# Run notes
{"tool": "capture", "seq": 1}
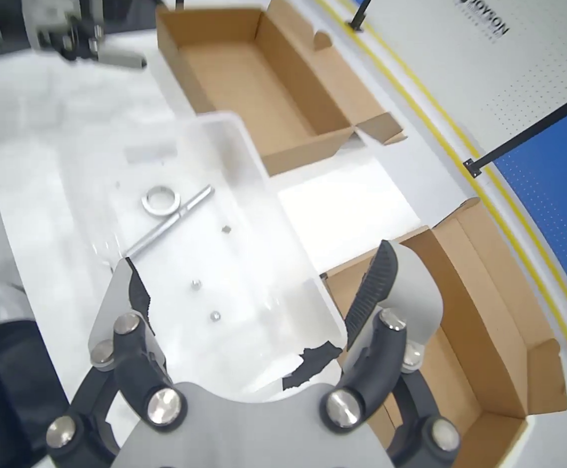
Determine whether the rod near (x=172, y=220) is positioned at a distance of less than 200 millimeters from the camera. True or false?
False
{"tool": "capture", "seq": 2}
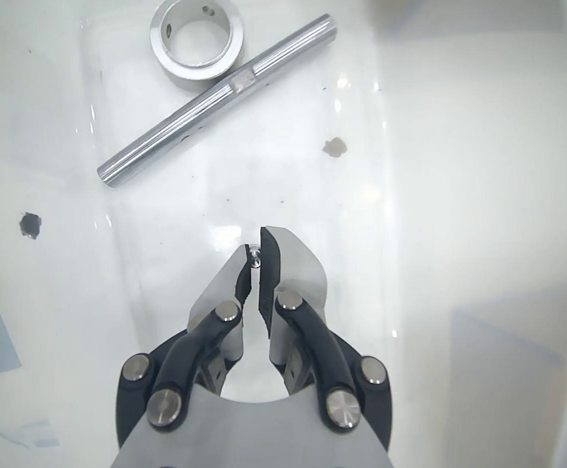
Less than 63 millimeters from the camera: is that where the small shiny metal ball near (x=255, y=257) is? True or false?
False
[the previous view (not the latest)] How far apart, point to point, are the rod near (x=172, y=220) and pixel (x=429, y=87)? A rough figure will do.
About 1826 millimeters apart.
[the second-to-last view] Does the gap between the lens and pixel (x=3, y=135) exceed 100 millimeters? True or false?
True
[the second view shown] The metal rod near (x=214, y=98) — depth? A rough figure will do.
Roughly 135 millimeters from the viewpoint.
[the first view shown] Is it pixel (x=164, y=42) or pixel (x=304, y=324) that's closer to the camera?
pixel (x=304, y=324)
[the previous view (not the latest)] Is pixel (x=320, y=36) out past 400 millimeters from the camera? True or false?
True
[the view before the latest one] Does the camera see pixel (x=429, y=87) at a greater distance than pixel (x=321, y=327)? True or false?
True
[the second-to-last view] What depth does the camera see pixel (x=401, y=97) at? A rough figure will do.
Roughly 1531 millimeters.
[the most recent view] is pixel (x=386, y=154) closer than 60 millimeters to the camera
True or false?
False
